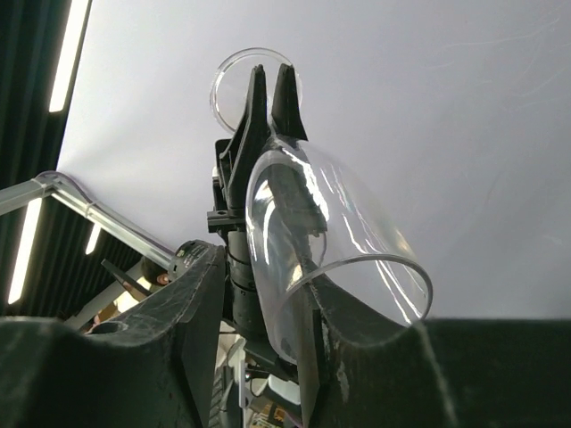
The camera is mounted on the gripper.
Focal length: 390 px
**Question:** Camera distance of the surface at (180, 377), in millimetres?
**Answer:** approximately 67 mm

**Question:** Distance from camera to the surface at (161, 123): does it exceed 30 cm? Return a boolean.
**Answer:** true

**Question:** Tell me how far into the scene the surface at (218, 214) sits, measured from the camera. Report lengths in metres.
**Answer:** approximately 0.238 m

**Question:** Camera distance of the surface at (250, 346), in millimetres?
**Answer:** approximately 329 mm

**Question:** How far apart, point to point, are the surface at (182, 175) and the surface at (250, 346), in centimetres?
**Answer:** approximately 44.5 cm

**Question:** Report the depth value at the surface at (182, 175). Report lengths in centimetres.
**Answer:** approximately 70.1 cm

